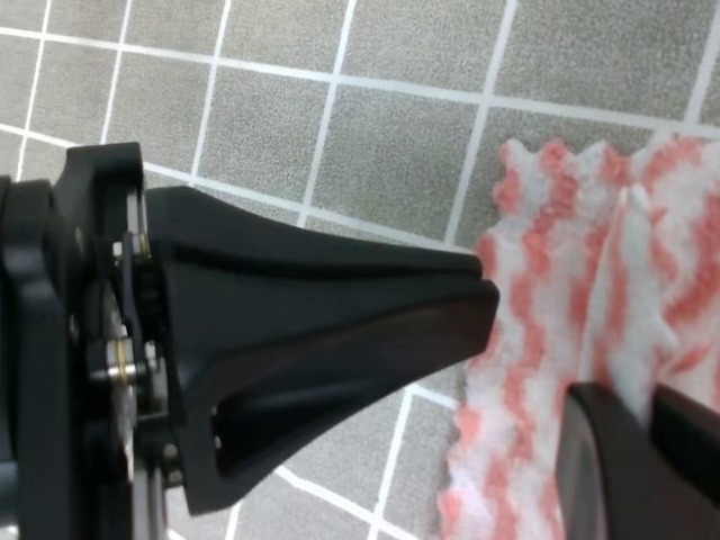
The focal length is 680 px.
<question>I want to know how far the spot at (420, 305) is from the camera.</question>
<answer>11.9 centimetres</answer>
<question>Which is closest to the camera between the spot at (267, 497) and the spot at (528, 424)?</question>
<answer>the spot at (528, 424)</answer>
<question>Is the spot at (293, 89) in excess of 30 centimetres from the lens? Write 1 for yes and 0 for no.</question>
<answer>0</answer>
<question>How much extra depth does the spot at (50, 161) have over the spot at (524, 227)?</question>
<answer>9.8 centimetres</answer>
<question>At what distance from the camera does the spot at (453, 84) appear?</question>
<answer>17.6 centimetres</answer>
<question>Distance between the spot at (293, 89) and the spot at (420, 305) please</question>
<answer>10.9 centimetres</answer>
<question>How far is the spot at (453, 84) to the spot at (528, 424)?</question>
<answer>8.7 centimetres</answer>
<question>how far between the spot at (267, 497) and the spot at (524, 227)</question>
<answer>11.2 centimetres</answer>
